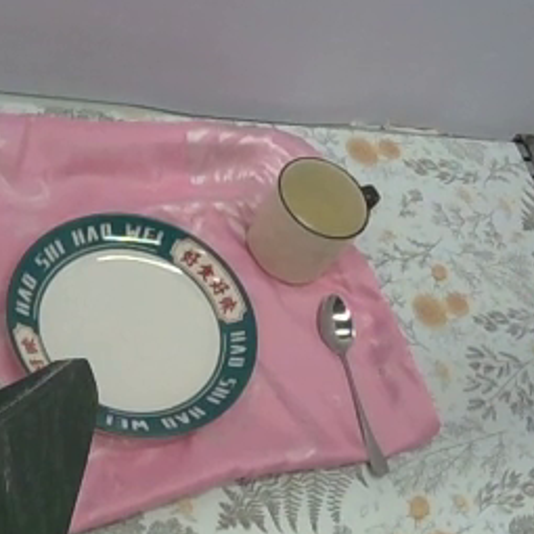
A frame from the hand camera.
Estimate the distance from the camera to the spoon.

The camera is 75.0 cm from the spoon.

What's the real length of the mug, longest dimension?

That's around 11.6 cm.

Exceeds 10 cm in width: the mug?

nope

